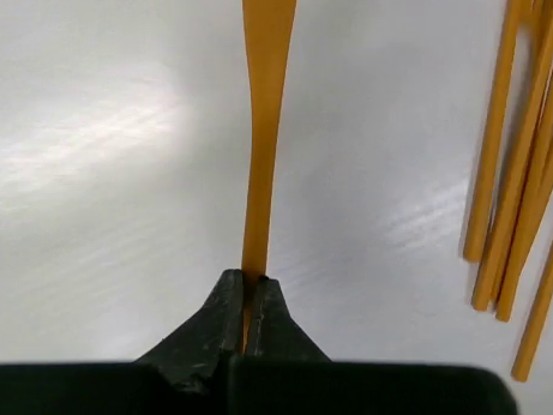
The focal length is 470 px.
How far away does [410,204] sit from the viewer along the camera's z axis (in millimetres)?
236

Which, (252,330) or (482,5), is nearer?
(252,330)

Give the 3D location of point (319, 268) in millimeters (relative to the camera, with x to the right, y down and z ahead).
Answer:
(22, 31, 237)

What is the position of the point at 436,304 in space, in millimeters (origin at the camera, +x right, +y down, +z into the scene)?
(85, 52, 250)

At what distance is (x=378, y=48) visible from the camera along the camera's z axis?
21.8 cm

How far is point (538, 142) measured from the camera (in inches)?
9.12

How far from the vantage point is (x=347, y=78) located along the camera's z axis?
21.9 cm

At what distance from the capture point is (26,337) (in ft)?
0.734

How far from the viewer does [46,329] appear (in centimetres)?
22.4

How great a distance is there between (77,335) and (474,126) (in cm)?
22.0

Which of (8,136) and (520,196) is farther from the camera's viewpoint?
(520,196)

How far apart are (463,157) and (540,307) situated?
0.098m

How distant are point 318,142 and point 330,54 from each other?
3.9 centimetres

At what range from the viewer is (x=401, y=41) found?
21.9cm

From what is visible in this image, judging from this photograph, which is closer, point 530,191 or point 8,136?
point 8,136

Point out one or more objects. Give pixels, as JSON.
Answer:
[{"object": "knife", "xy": [269, 84]}]

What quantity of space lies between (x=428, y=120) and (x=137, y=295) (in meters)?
0.164

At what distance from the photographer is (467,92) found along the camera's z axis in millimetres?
228
